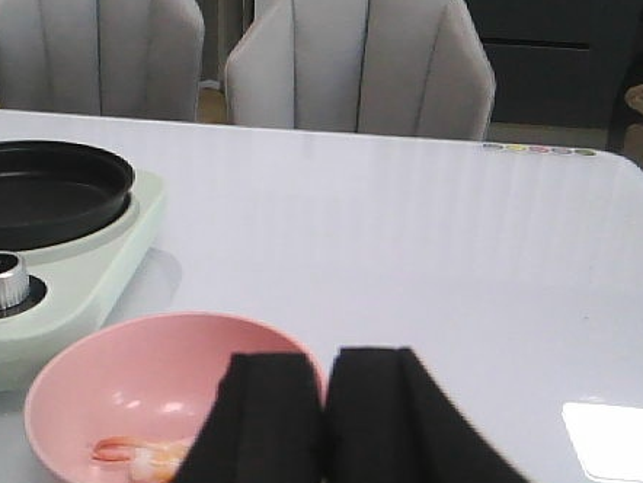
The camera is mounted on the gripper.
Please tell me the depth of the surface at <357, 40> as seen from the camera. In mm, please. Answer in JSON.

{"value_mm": 1326}

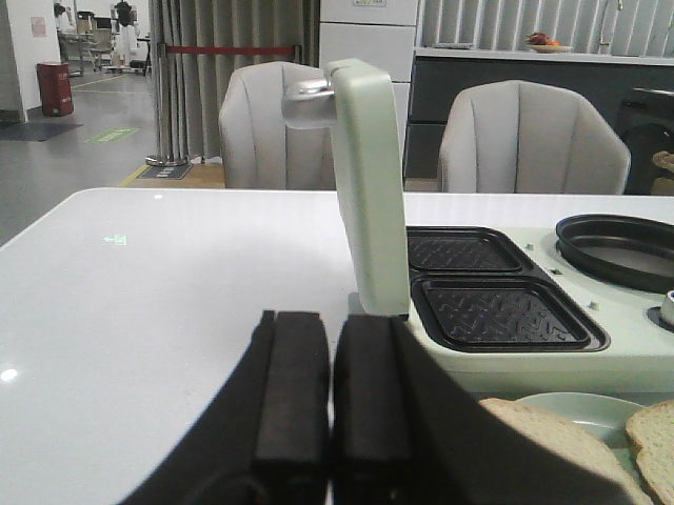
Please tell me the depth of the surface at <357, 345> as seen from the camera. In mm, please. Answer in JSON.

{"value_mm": 100}

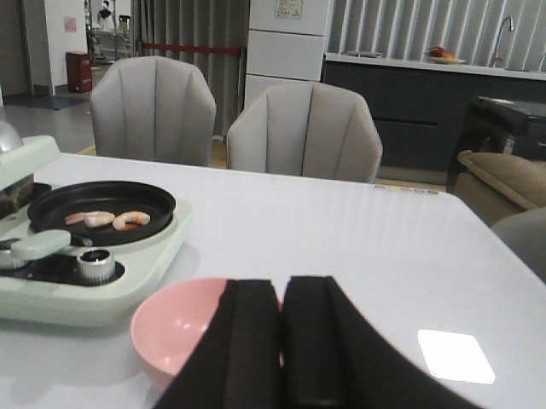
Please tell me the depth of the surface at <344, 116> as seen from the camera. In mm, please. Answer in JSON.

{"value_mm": 1315}

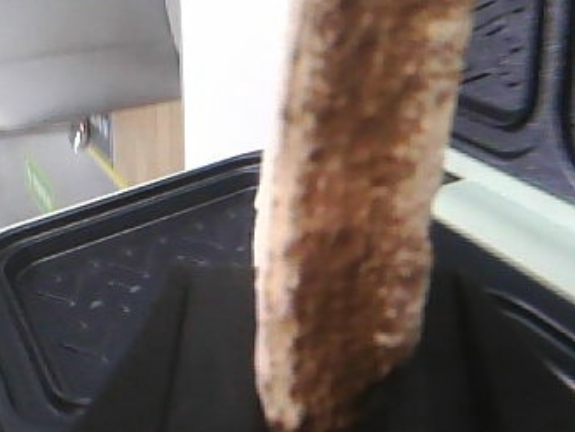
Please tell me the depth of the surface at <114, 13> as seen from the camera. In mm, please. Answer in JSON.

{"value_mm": 1467}

